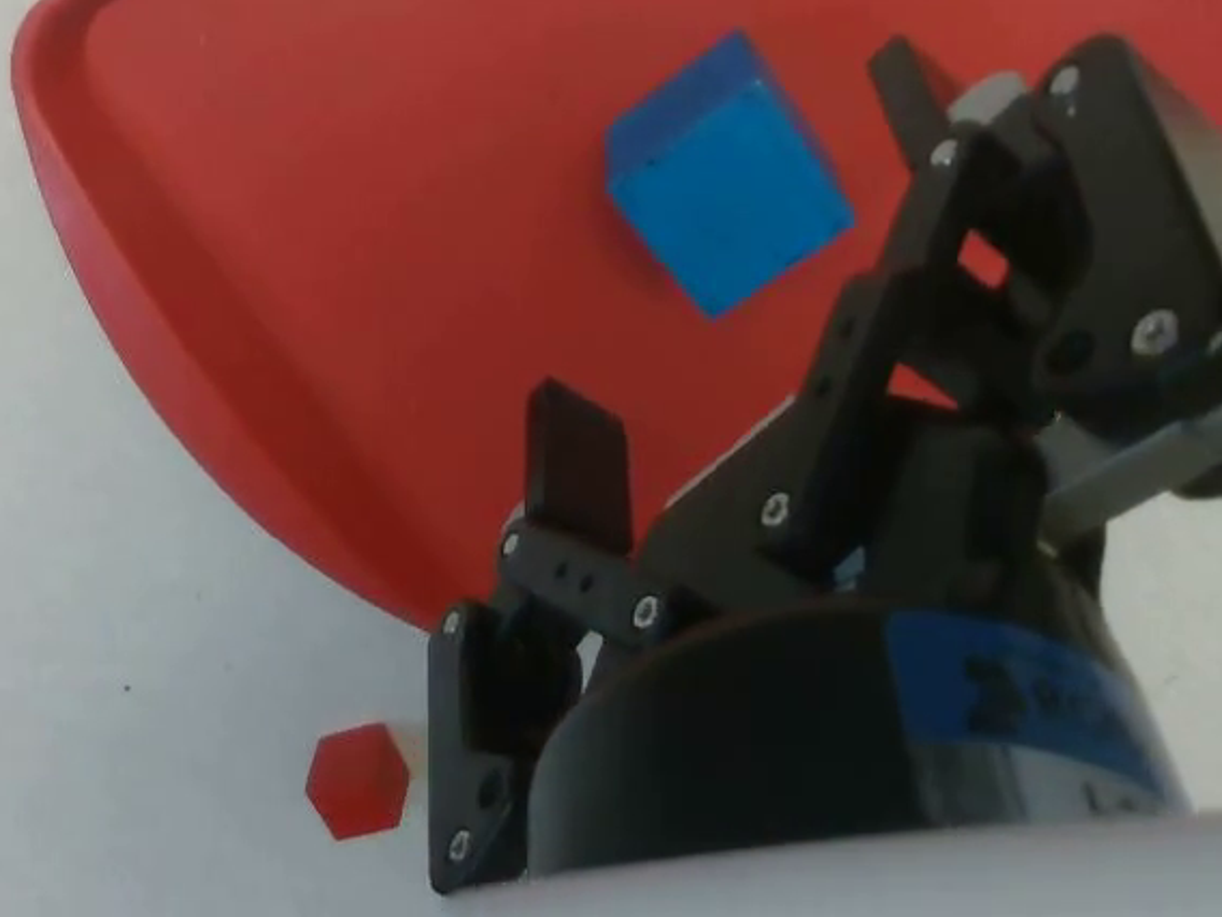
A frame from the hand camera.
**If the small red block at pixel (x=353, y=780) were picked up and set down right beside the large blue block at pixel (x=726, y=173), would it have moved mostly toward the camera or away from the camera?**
toward the camera

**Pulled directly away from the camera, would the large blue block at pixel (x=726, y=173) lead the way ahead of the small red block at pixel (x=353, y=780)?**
no

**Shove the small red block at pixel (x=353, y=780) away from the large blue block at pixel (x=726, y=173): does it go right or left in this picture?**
left

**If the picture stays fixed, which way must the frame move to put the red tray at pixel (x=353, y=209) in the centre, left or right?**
left

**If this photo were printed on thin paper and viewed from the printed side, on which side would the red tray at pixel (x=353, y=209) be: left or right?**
left

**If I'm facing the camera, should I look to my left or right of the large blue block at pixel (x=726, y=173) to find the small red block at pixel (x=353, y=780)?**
right

